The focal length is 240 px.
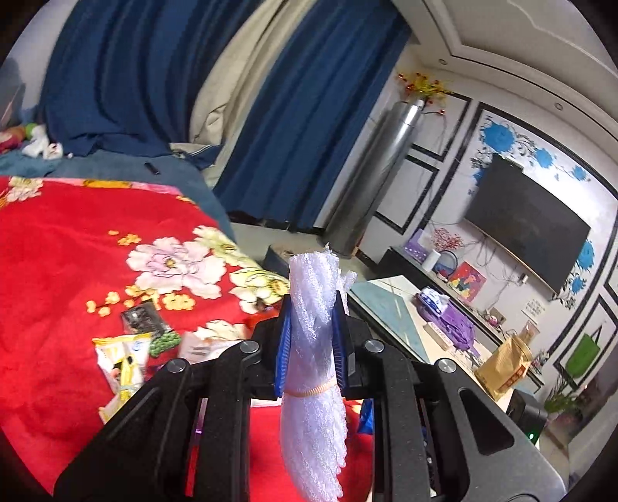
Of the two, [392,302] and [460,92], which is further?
[460,92]

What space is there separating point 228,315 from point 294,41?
6.350 feet

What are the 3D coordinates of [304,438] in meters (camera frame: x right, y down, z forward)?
(-0.002, 0.088, 0.083)

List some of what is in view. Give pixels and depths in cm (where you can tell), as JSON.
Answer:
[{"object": "silver column", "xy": [366, 182], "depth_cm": 231.0}, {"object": "red flowered blanket", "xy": [58, 278]}]

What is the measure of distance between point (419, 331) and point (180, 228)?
958mm

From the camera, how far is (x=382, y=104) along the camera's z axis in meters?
2.188

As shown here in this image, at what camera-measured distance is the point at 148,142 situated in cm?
114.6

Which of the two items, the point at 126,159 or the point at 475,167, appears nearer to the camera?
the point at 126,159

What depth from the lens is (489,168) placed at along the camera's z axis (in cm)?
170.4

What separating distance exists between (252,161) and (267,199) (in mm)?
397

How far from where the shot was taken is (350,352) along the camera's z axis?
76mm

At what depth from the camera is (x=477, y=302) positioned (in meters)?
1.789

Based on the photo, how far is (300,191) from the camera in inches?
88.27

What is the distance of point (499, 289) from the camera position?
5.414 ft

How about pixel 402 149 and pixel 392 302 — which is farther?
pixel 402 149

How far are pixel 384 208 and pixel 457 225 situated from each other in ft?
2.800

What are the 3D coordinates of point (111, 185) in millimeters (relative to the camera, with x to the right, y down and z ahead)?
(-495, -153, 427)

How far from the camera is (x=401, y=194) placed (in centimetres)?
241.9
